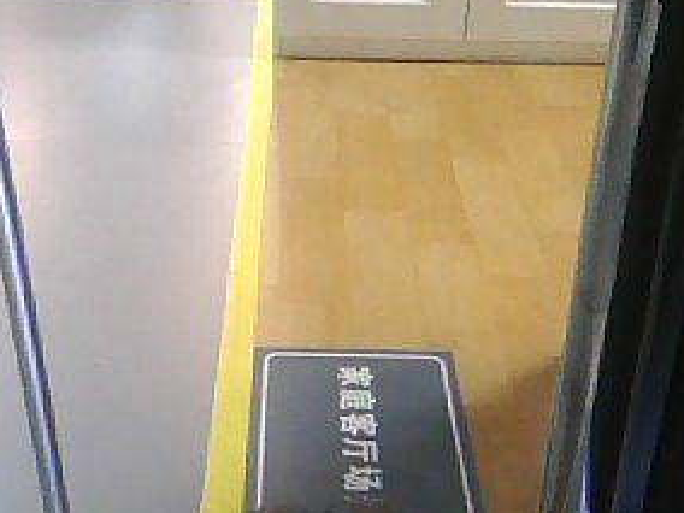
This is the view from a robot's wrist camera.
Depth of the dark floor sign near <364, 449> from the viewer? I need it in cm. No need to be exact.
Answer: 160 cm
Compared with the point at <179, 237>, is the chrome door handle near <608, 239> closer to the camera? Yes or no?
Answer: Yes
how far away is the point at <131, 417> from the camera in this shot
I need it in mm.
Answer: 1645 mm
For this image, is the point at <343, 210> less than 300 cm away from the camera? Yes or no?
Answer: Yes
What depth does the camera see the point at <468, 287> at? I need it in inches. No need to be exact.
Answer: 78 in
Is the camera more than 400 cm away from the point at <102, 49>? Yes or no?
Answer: No
